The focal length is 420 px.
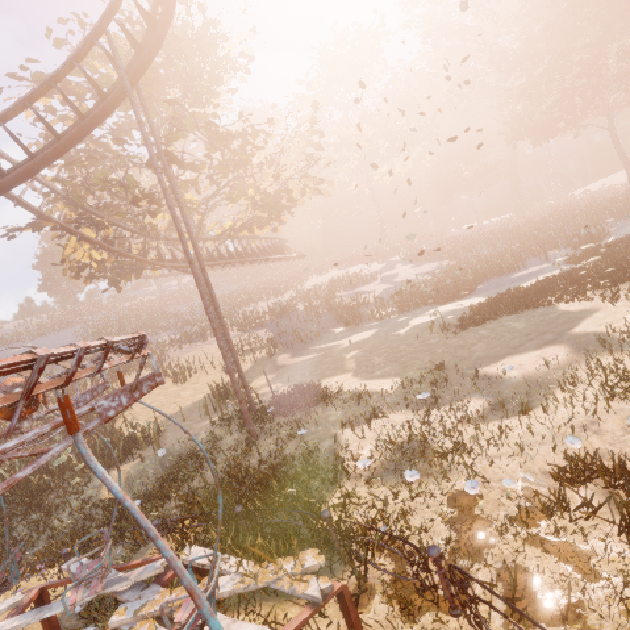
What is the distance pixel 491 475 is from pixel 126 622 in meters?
5.74

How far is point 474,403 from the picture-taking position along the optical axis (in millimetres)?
10472

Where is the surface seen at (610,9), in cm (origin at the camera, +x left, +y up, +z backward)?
(-2723, 2826, -3924)

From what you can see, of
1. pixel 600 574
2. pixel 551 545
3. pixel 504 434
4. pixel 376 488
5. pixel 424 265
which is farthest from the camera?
pixel 424 265

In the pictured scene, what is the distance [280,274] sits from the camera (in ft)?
199

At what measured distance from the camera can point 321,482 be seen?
8.17 meters

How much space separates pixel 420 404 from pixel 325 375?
20.5ft

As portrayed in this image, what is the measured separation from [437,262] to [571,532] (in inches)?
1409

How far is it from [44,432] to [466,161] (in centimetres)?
6033

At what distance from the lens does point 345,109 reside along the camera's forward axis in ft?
167

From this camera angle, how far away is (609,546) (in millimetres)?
5185

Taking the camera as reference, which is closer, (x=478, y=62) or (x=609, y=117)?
(x=609, y=117)

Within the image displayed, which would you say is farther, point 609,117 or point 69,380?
point 609,117

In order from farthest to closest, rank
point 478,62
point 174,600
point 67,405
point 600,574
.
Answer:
point 478,62 → point 600,574 → point 174,600 → point 67,405

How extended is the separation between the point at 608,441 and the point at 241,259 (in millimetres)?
22110

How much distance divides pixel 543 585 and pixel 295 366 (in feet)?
55.9

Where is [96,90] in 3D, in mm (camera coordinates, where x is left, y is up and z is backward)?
(6160, 6327, -11353)

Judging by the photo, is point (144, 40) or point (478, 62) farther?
point (478, 62)

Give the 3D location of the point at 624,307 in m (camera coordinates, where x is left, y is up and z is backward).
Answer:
(-8.58, 0.24, -12.14)

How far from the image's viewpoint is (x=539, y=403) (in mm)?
8939

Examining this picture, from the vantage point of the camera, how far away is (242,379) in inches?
530

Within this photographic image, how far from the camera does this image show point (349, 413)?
38.0 ft

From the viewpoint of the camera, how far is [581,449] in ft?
23.9
